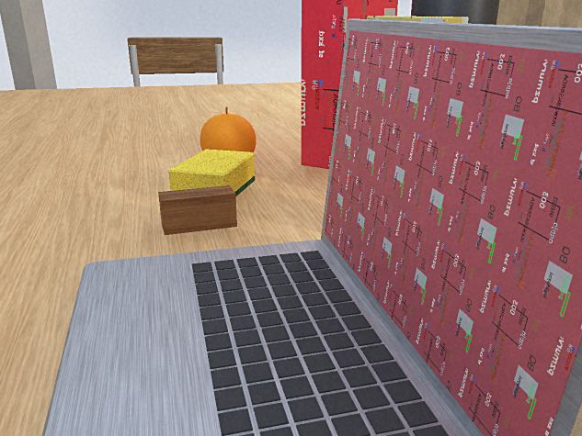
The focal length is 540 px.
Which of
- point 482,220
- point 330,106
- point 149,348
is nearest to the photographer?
point 482,220

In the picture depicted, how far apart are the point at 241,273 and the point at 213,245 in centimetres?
9.3

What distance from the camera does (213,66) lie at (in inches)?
100.78

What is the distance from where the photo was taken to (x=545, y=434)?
21.4 cm

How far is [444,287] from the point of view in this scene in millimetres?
292

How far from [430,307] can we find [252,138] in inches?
20.09

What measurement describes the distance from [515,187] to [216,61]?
2.46 metres

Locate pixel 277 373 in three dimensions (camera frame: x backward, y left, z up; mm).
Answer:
(-315, 8, -92)

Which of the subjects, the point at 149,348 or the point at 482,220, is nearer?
the point at 482,220

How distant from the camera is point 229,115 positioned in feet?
2.52

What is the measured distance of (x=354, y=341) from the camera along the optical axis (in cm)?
34.6

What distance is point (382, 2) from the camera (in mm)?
804

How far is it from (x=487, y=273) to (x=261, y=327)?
0.542 ft

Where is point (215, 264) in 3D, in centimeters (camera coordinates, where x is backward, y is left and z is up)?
(-45.3, 6.4, -4.0)

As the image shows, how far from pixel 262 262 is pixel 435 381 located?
0.649ft

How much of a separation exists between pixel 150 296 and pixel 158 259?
0.220 feet

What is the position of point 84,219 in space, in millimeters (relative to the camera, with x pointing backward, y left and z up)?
(-590, 225, -2)

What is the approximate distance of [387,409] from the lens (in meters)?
0.28

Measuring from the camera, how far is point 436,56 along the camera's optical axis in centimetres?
30.5

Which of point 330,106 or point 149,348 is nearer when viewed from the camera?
point 149,348

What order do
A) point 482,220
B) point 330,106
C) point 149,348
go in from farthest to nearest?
point 330,106
point 149,348
point 482,220

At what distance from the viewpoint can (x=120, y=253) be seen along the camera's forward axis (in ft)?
1.66
